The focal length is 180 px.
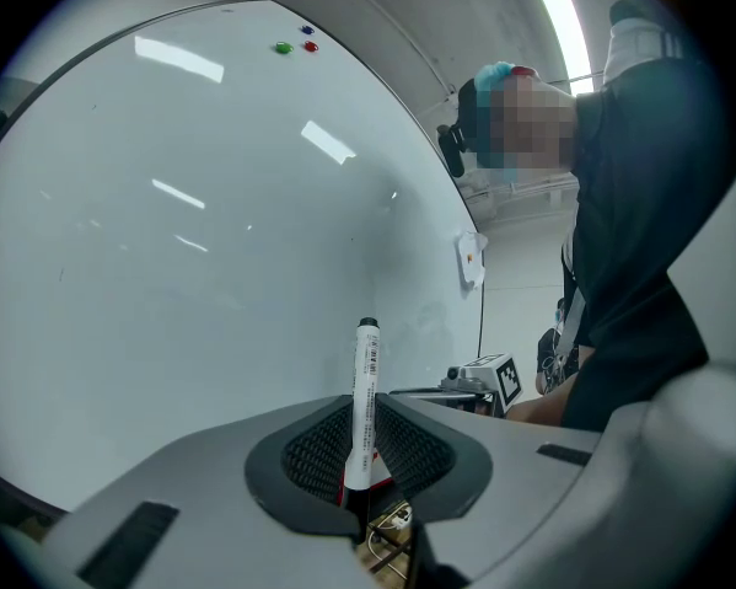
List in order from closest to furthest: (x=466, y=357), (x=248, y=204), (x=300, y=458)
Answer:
(x=300, y=458)
(x=248, y=204)
(x=466, y=357)

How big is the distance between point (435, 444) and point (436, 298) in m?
0.371

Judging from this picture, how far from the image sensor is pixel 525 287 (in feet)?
5.082

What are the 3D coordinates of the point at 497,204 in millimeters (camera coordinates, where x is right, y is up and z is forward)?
(1567, 1100, 1887)

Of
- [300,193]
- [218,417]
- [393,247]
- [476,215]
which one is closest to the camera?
[218,417]

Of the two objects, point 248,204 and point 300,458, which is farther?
point 248,204

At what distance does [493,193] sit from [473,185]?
26.8cm

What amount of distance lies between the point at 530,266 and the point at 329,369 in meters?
2.263

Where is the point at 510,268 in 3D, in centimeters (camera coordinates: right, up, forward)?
(154.4, 29.1, 173.0)

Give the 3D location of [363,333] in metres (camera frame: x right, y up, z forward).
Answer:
(-0.003, -0.025, 0.114)

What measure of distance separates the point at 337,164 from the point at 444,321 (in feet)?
1.286

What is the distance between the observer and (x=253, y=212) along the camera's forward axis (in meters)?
0.147

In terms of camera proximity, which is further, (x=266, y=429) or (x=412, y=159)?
(x=412, y=159)

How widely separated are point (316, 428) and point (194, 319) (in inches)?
4.93

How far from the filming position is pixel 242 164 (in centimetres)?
13.7

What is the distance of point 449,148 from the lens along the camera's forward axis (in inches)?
8.54

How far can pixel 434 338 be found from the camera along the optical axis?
38.7 cm

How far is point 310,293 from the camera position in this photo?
0.187 meters

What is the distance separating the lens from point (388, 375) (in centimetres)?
27.1

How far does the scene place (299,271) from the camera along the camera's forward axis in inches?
7.07

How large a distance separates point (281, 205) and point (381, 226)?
0.154 m

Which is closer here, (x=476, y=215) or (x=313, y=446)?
(x=313, y=446)

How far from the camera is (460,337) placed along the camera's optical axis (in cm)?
51.9
